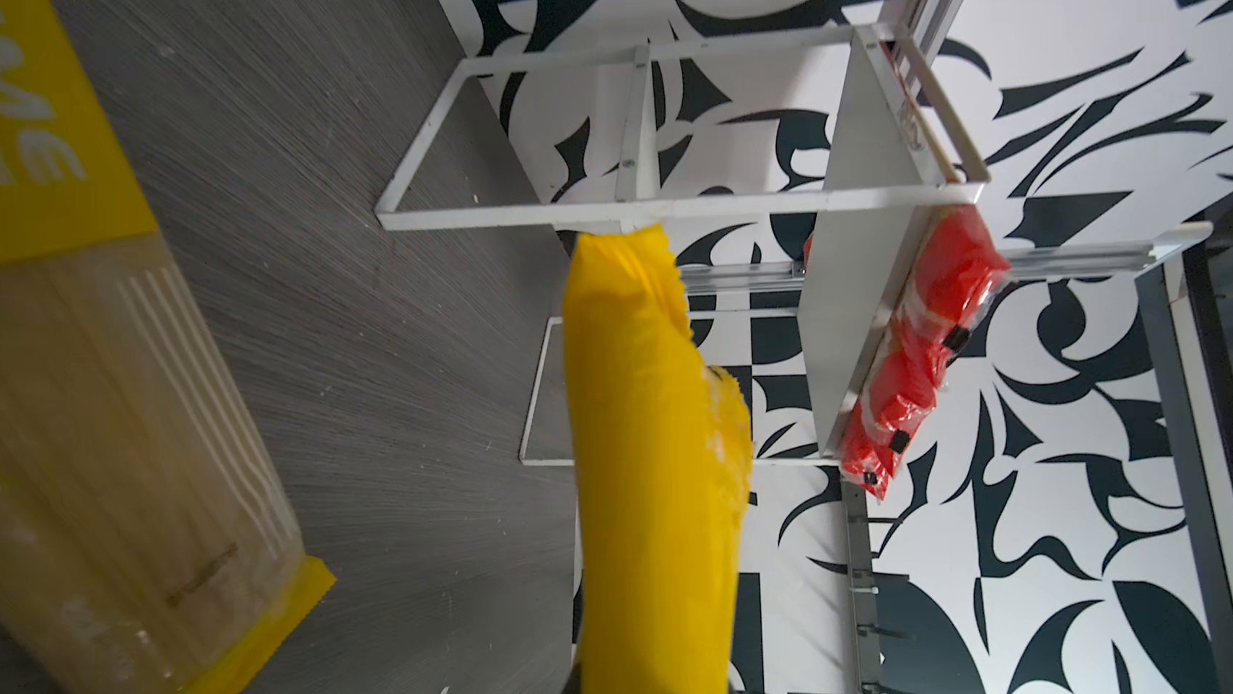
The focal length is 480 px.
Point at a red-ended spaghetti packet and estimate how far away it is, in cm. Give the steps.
Pixel: (960, 266)
Opposite edges: (912, 271), (980, 311)
Size in pixels = √((980 - 912)² + (311 - 271)²) = 79 px
True size ≈ 4.4 cm
Depth = focal length × true size / size in pixels = 480 × 4.4 / 79 = 26.7 cm
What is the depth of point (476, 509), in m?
0.43
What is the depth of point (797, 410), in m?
0.83
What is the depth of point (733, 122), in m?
0.56
